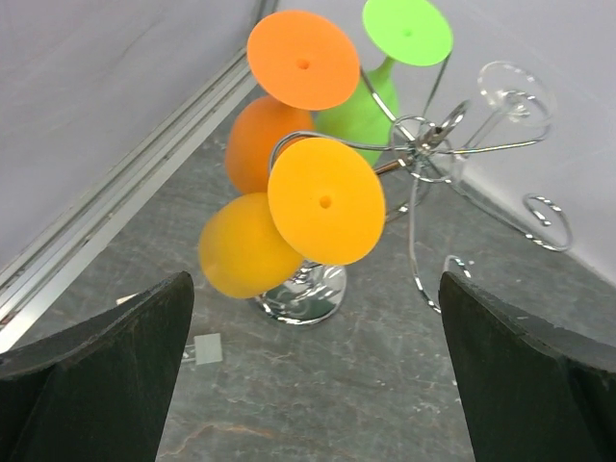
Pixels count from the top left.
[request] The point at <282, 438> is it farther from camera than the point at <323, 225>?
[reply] yes
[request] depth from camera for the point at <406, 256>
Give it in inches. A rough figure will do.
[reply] 26 in
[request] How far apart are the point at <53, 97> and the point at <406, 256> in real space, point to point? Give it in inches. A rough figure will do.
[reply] 20 in
